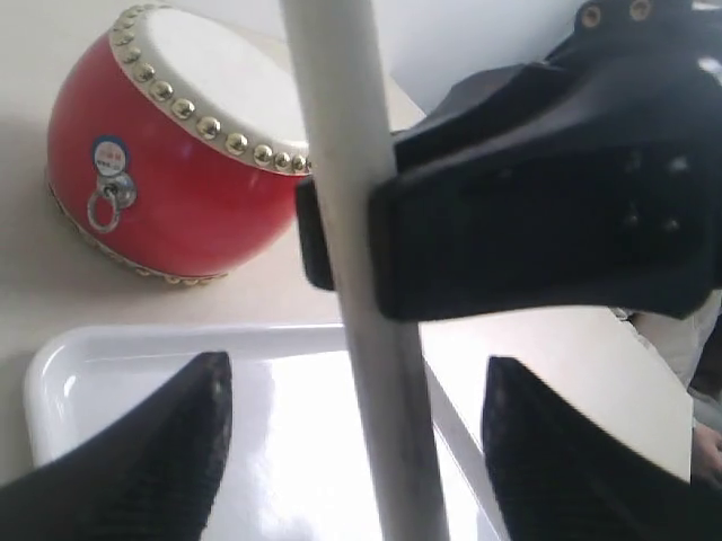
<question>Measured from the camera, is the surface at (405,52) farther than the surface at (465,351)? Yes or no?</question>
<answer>yes</answer>
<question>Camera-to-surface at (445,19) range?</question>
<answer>About 94.1 centimetres.</answer>
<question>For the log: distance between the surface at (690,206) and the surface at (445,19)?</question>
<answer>Approximately 92.0 centimetres.</answer>
